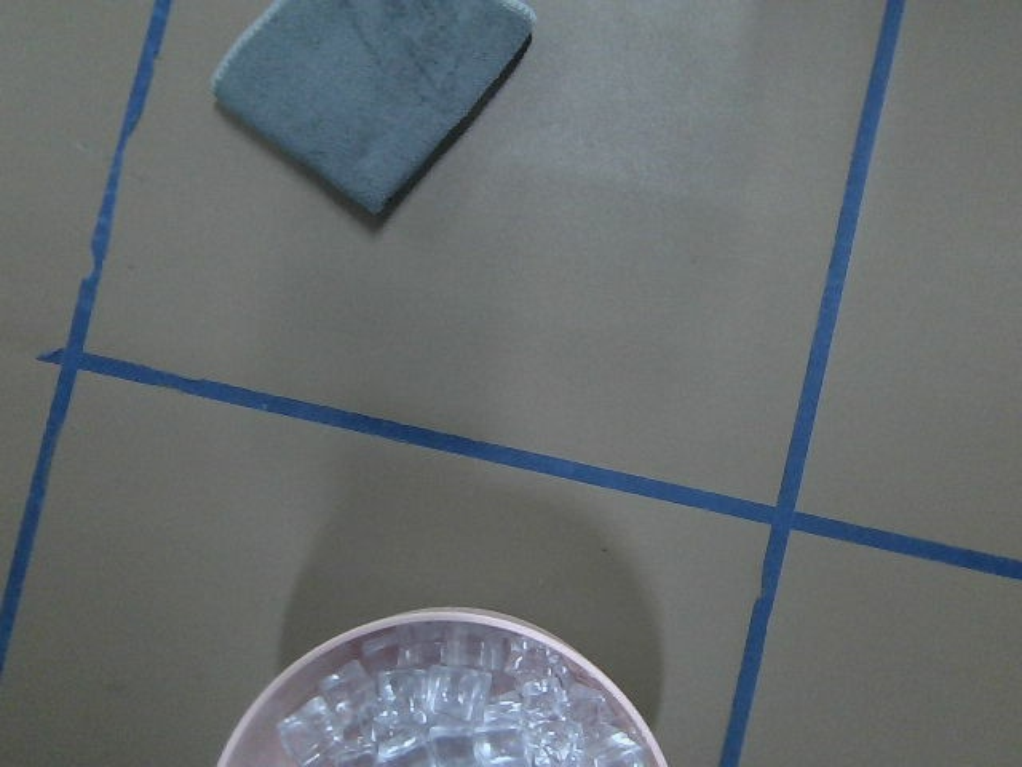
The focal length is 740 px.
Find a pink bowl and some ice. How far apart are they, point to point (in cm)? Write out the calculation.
Pink bowl: at (310, 667), depth ~ 31.8 cm
Ice: at (459, 691), depth ~ 33.9 cm
Offset in the image plane ~ 6.5 cm
Depth offset = 33.9 - 31.8 = 2.1 cm
Straight-line distance = sqrt(offset in the image plane**2 + depth offset**2) = sqrt(6.5**2 + 2.1**2) = 6.8 cm
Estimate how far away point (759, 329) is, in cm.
40.4
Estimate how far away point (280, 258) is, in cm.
41.3
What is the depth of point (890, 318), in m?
0.402
